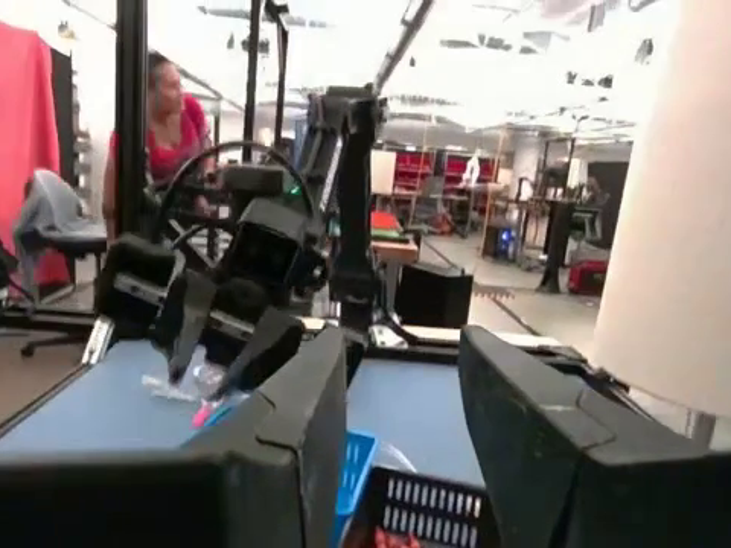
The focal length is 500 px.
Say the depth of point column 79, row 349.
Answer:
Approximately 0.743m.
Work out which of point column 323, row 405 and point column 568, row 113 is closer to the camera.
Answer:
Point column 323, row 405.
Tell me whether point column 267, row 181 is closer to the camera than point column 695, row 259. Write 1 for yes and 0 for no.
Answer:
0
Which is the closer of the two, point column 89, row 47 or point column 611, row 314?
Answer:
Point column 611, row 314.
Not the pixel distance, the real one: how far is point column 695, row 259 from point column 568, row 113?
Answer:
Approximately 4.477m.
